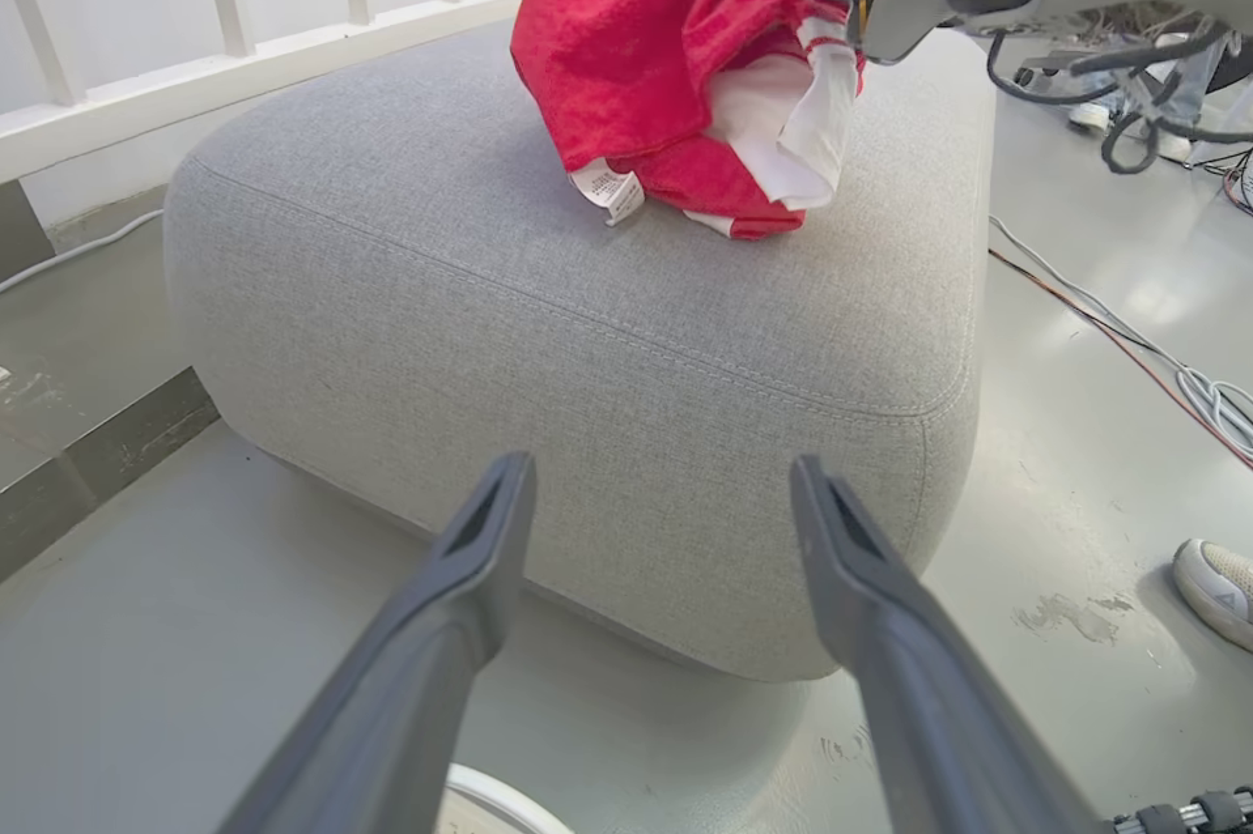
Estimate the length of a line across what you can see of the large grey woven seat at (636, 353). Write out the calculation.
Actual size ≈ 52.9 cm
Opposite edges: (173, 333), (979, 369)
Size in pixels = sqrt((979 - 173)^2 + (369 - 333)^2) = 807 px
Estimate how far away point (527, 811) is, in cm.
30.3
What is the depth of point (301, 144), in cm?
38.4
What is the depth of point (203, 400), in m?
0.617
